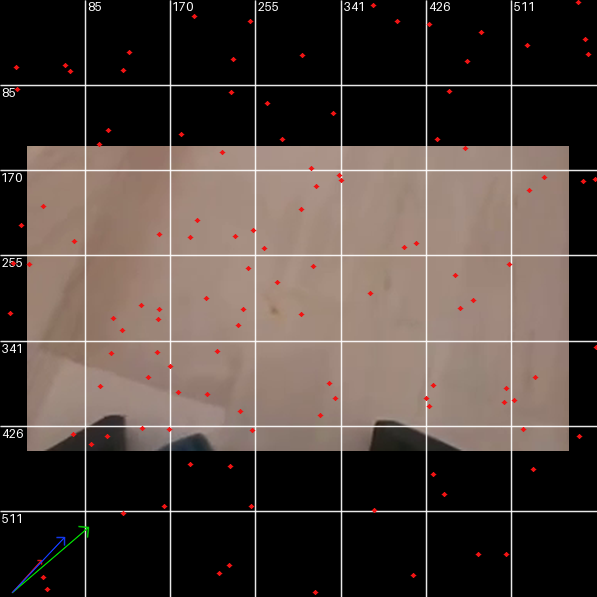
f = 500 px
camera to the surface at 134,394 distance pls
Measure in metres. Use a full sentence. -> As far as I can tell, the surface at 134,394 is 0.101 m from the camera.
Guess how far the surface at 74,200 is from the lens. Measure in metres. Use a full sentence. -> In camera coordinates, the surface at 74,200 has a depth of 0.115 m.
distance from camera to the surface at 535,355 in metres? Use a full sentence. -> The surface at 535,355 lies at roughly 0.121 m from the camera.
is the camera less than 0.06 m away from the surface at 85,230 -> nope
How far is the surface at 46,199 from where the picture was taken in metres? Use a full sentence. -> The distance from the camera to the surface at 46,199 comes out to 0.114 m.
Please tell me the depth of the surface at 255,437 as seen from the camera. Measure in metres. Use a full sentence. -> The surface at 255,437 appears at a camera distance of 0.102 m.
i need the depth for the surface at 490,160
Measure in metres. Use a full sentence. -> The surface at 490,160 lies at roughly 0.139 m from the camera.
